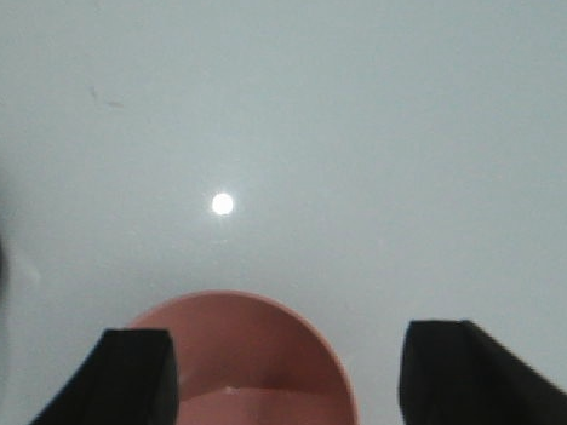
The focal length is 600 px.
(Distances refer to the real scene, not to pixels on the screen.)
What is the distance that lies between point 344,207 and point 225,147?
9.8cm

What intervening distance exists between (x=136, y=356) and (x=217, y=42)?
41.7cm

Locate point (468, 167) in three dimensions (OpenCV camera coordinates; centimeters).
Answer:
(13.0, -3.2, 42.3)

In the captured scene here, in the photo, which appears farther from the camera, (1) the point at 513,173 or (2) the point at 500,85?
(2) the point at 500,85

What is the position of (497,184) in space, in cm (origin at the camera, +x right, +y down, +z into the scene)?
(14.8, -1.9, 41.6)

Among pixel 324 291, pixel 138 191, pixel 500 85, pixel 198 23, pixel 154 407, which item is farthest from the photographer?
pixel 198 23

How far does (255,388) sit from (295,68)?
254 mm

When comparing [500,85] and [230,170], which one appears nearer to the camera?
[230,170]

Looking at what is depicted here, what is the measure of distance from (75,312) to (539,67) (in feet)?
1.27

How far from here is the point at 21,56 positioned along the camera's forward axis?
0.48 meters

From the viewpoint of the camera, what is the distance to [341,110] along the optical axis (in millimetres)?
450

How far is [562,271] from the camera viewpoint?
383 mm

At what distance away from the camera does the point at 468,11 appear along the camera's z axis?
0.50 meters

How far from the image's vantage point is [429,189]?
414mm

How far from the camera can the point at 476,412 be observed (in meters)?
0.09

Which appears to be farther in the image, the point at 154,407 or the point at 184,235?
the point at 184,235

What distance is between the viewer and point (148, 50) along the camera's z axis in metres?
0.48

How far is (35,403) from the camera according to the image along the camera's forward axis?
0.34 m

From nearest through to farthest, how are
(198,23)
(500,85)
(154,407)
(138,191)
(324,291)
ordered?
(154,407) → (324,291) → (138,191) → (500,85) → (198,23)

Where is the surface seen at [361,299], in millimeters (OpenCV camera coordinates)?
(49, 54, 372)

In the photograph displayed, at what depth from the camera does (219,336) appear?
0.33 metres

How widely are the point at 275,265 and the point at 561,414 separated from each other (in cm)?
30.5

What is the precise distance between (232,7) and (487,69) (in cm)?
21.6
